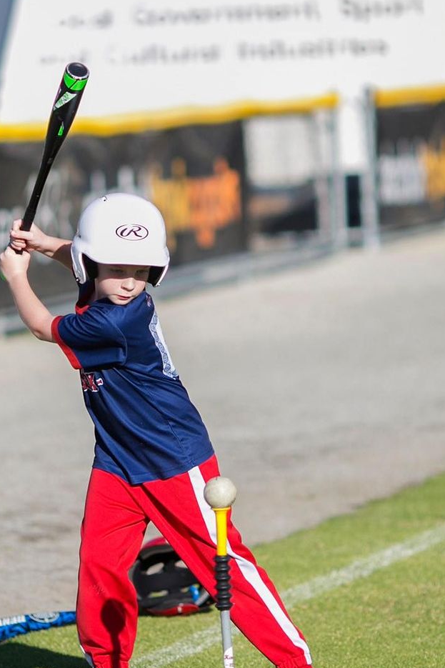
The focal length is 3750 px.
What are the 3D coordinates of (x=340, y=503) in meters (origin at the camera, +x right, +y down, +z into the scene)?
(0.60, 0.86, 19.12)

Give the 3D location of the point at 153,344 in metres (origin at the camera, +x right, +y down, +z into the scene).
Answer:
(-0.21, 0.03, 11.54)

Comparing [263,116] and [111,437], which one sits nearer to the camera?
[111,437]

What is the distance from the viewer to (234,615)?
37.9 ft

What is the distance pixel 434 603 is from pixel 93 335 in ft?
12.8

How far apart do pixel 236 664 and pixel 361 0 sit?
35343 millimetres

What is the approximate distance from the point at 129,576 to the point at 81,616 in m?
1.51

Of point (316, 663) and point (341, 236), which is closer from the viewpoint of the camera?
point (316, 663)

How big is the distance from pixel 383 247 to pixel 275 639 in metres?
28.5

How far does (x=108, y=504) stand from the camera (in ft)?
38.4

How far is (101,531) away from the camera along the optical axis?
11.7 metres

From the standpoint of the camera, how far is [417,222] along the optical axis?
135 feet

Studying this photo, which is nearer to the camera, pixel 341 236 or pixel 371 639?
pixel 371 639

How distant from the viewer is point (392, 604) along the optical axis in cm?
1479

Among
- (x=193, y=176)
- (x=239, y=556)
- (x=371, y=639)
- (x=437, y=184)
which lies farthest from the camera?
(x=437, y=184)

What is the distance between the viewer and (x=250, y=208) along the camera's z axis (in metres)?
36.2

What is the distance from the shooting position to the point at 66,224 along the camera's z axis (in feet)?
101

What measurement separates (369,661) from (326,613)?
1405 millimetres

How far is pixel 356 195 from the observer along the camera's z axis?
39.5m

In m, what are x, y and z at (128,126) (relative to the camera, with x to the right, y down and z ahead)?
(-0.81, -1.79, 32.37)

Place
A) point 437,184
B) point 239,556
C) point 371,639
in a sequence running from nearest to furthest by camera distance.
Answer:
point 239,556 → point 371,639 → point 437,184

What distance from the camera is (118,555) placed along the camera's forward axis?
11.7m

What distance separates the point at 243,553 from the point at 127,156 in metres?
20.9
